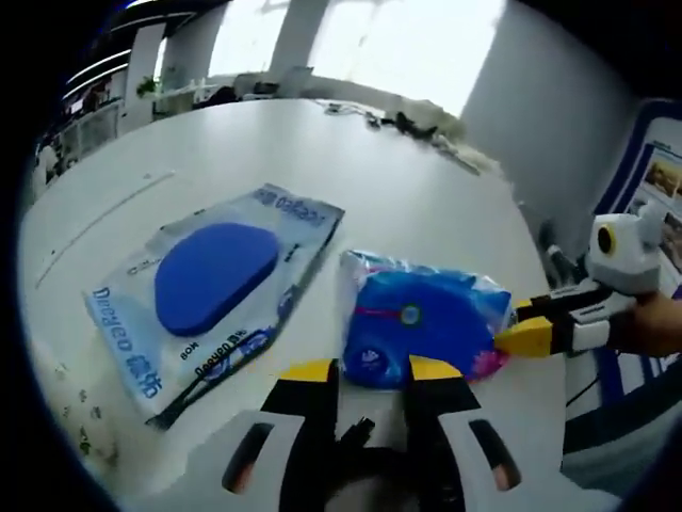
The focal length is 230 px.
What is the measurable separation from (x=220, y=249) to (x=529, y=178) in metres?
2.38

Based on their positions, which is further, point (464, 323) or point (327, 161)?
point (327, 161)

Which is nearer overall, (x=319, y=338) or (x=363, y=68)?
(x=319, y=338)

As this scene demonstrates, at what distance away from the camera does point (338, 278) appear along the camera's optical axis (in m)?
0.18

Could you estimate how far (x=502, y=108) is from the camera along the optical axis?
1.38 metres

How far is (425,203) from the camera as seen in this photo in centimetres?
32.9

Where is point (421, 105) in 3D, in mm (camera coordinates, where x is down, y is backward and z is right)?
(-952, -1084, 351)

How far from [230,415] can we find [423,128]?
99.1 centimetres

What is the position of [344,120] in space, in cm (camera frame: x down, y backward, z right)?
(-50.6, -68.1, -6.5)

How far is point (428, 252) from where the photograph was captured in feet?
0.79

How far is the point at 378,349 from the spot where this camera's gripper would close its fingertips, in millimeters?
15

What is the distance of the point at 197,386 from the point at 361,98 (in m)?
2.47

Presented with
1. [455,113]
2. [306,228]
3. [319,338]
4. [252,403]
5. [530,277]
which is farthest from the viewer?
[455,113]

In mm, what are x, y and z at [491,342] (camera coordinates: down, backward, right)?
(60, -144, 98)

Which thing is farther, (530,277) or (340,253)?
(530,277)

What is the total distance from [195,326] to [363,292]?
0.11 meters

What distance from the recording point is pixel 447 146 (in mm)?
764

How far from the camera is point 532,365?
0.16 meters

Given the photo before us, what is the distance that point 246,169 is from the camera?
26.6cm

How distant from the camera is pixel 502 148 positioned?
5.238ft

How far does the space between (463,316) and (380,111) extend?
1.50m

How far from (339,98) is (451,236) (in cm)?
238.3

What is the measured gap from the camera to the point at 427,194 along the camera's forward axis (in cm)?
36.1

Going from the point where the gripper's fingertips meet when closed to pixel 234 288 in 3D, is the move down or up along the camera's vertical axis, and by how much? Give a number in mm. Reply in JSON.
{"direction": "up", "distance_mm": 34}

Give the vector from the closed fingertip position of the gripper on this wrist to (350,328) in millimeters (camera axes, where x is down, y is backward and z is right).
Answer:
(-12, -7, -5)

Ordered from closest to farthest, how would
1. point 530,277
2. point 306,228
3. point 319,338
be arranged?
point 319,338
point 306,228
point 530,277

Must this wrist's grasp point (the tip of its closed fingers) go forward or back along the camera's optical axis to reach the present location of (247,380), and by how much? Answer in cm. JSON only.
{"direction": "back", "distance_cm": 2.0}
